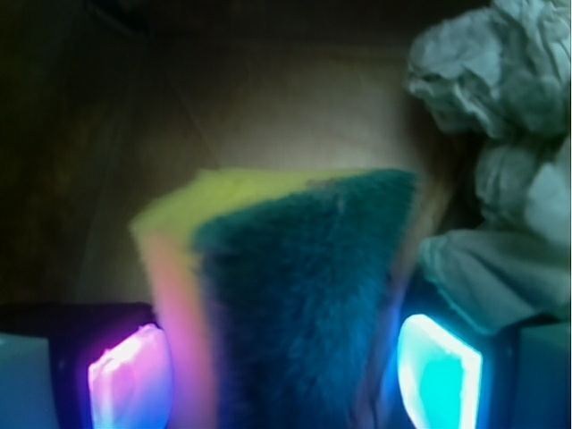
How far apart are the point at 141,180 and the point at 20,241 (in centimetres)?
3.5

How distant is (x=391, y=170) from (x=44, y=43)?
0.084m

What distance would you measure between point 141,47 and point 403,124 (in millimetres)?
72

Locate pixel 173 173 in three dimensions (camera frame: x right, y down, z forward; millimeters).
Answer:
(-26, -12, 78)

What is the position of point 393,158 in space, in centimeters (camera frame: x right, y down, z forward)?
(2.8, -1.4, 6.7)

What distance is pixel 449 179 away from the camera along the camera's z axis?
64 mm

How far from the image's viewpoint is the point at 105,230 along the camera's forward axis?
0.265 feet

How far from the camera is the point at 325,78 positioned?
0.069 m

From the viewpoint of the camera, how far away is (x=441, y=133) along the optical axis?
64mm

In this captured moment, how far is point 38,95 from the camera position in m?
0.065

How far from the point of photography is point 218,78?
0.075 m

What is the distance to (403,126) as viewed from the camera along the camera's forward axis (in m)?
0.066

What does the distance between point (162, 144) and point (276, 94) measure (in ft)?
0.108

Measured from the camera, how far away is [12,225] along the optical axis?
69mm

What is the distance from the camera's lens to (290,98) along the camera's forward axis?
0.071 meters

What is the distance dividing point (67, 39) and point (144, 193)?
4.1cm

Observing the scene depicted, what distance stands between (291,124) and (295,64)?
15 mm

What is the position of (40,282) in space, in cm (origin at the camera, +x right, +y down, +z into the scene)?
(-6.3, 1.7, 7.6)
